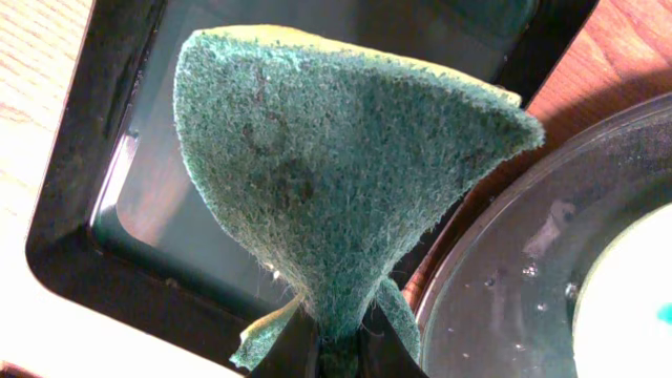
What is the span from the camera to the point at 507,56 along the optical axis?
181 millimetres

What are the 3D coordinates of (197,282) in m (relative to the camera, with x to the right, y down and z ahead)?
(-0.093, 0.062, 0.225)

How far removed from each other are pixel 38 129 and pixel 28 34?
0.173 ft

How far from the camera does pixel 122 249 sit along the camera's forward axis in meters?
0.219

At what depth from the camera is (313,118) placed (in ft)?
0.217

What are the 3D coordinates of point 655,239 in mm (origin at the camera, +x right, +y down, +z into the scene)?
(194, 31, 207)

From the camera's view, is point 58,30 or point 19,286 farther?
point 19,286

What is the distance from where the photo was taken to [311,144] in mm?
68

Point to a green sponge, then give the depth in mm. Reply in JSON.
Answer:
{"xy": [336, 180], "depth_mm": 69}

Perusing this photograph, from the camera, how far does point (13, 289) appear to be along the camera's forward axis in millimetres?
232

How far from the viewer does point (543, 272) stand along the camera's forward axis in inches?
8.47

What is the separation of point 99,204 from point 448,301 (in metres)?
0.229

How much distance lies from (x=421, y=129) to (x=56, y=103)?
0.739ft

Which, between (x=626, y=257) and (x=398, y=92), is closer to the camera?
(x=398, y=92)

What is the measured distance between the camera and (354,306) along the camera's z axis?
76 mm

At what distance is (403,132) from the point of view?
6.6 centimetres

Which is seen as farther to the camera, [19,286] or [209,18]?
[19,286]

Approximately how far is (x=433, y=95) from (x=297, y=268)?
0.151ft
